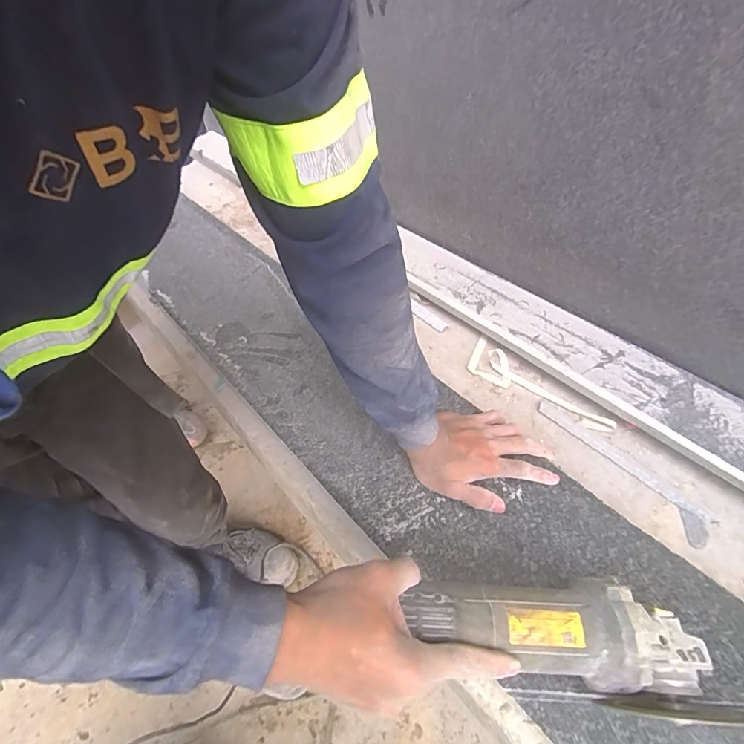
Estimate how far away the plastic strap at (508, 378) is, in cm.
58.0
